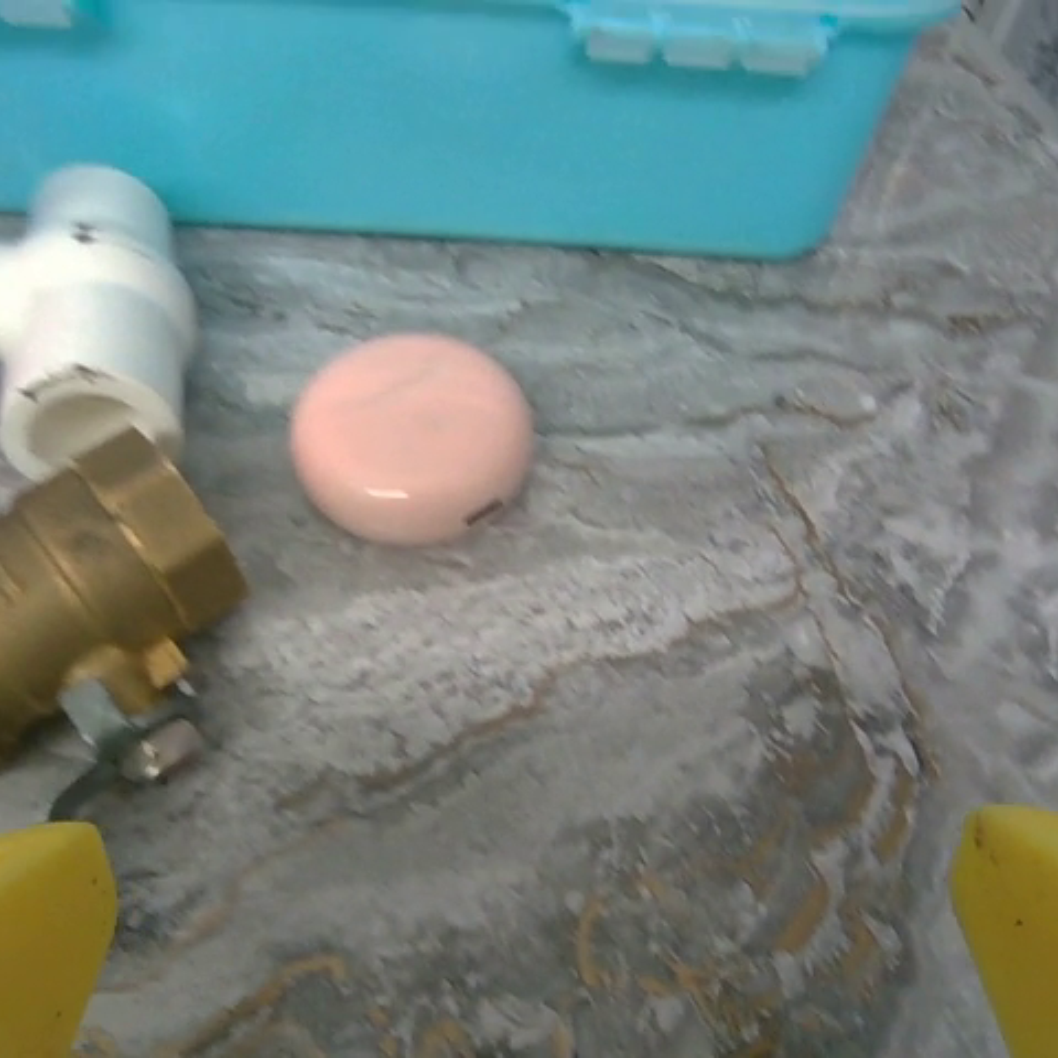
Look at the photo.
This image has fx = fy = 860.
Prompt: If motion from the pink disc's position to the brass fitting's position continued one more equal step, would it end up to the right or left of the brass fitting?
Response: Left.

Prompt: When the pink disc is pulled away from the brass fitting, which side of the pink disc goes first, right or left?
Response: Right.

